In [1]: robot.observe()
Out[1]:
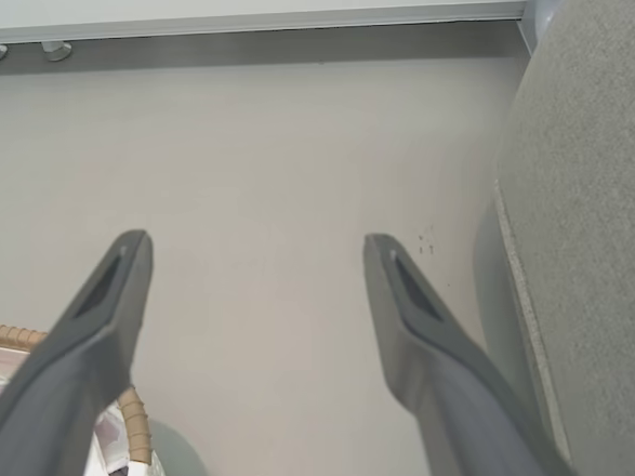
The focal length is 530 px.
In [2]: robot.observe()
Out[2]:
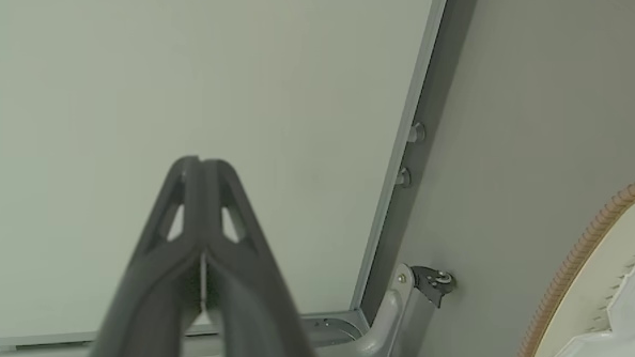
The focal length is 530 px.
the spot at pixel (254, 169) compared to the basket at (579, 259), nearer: The basket at (579, 259).
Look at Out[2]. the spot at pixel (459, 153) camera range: 34.7 inches.
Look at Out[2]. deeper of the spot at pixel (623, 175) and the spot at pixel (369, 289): The spot at pixel (369, 289).
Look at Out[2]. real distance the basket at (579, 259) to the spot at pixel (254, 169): 18.7 inches.
